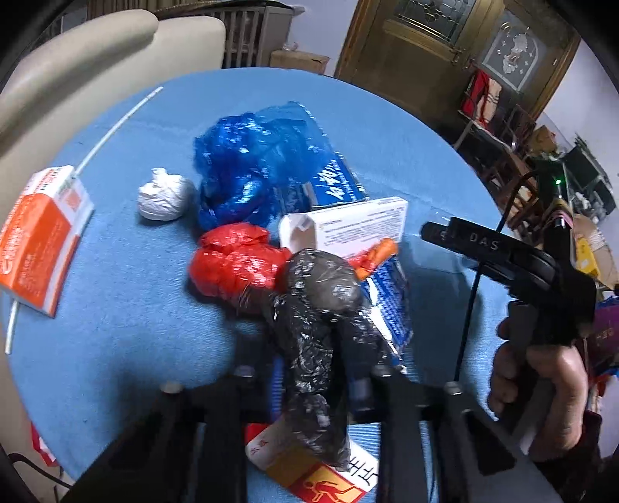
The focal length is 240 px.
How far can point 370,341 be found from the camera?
0.097 meters

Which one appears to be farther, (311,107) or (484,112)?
(484,112)

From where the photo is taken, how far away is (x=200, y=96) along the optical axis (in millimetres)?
304

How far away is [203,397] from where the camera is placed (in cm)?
6.4

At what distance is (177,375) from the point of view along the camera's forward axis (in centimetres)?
12.8

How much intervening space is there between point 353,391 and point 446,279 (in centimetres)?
19.2

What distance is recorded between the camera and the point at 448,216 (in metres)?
0.266

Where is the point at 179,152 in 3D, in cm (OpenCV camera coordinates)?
(-14.9, -12.9, 22.3)

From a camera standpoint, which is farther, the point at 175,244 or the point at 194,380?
the point at 175,244

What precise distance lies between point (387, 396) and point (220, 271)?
0.380 ft

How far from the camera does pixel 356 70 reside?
181.0 cm

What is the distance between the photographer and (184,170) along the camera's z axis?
21.0cm

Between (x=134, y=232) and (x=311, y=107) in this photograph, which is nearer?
(x=134, y=232)

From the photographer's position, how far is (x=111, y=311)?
133 mm

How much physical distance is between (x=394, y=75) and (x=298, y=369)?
2.743 metres

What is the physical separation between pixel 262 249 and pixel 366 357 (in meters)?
0.094

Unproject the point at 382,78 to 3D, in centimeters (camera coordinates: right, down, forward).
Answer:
(77.4, -193.9, 182.5)

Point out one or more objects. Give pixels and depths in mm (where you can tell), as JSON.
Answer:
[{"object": "red crumpled bag", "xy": [232, 259], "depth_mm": 141}, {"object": "black crumpled plastic bag", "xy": [315, 329], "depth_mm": 103}, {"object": "orange tissue pack", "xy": [35, 240]}, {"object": "blue table", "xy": [128, 337], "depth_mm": 129}, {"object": "white medicine box", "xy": [356, 224], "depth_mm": 169}, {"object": "red-and-yellow carton", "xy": [310, 468]}]
